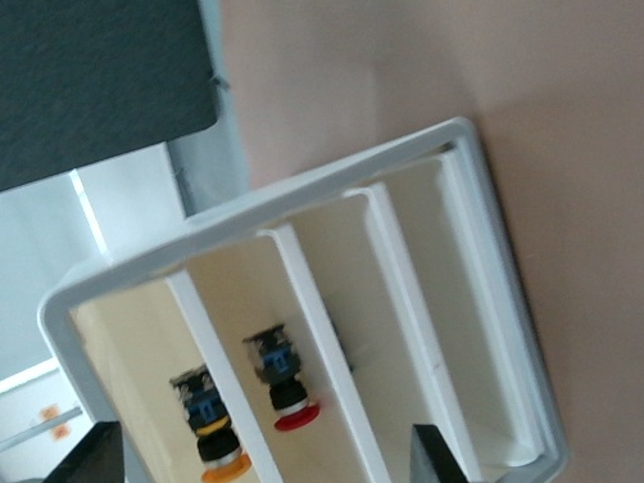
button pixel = (212,427)
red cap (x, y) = (280,379)
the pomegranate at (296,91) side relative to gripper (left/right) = no pomegranate visible
